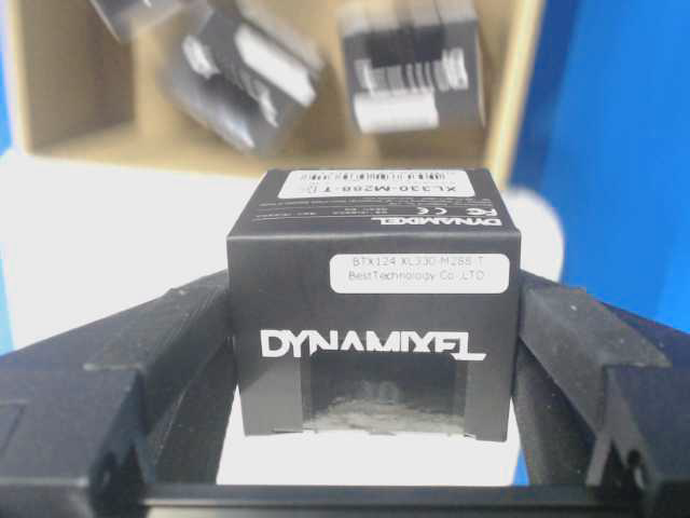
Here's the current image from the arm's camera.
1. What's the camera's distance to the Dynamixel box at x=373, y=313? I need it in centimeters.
13.3 cm
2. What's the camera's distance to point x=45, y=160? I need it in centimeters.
32.5 cm
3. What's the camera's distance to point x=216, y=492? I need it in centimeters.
7.5 cm
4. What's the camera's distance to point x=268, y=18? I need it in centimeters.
33.2 cm
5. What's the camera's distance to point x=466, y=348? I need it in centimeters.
13.4 cm
